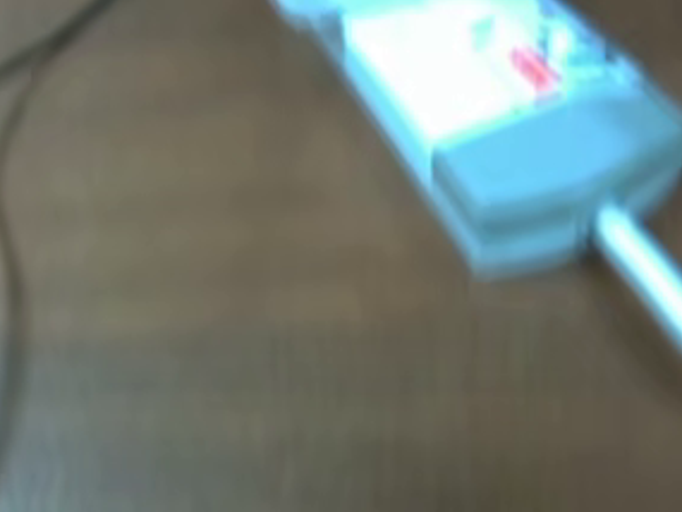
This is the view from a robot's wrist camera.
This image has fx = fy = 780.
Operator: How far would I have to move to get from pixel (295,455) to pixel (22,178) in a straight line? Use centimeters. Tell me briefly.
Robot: The actual distance between pixel (295,455) and pixel (22,178) is close to 15.9cm.
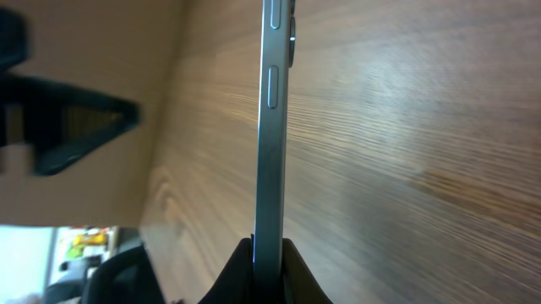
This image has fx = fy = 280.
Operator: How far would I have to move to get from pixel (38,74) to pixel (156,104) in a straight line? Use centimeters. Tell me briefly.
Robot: The actual distance between pixel (38,74) and pixel (156,104) is close to 26.2cm.
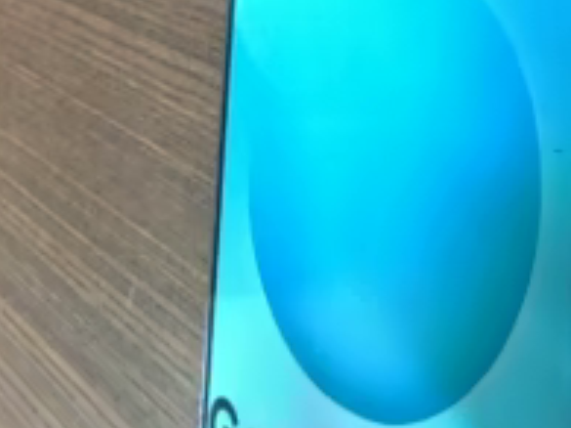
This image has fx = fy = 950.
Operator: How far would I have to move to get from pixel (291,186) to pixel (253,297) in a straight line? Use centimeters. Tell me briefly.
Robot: The actual distance between pixel (291,186) and pixel (253,297) is close to 1.5cm.
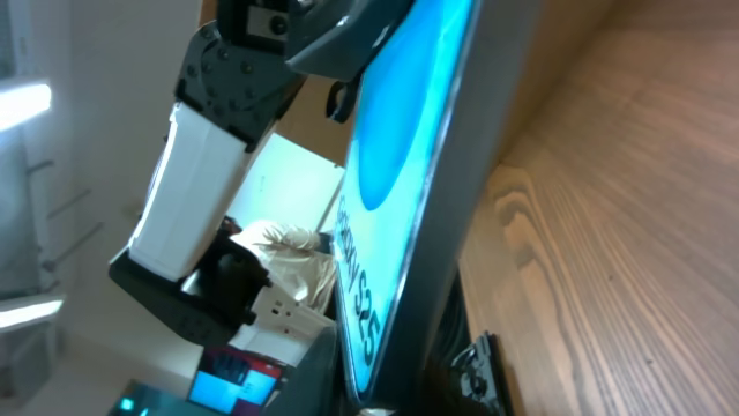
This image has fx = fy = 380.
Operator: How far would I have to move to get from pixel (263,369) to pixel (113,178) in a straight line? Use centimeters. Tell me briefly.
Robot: The actual distance between pixel (263,369) and pixel (113,178) is close to 211.5cm.
